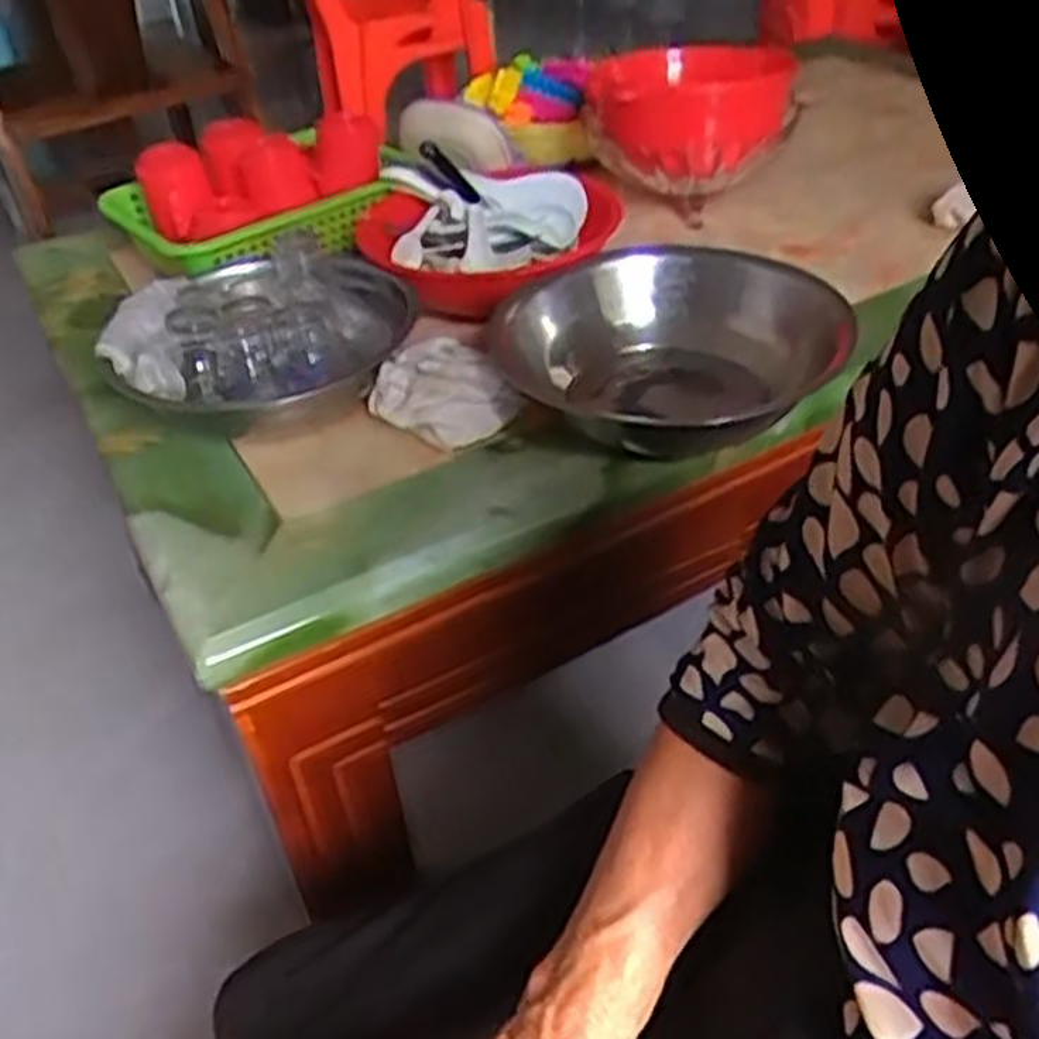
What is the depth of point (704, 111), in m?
1.046
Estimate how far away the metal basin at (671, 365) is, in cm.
84.1
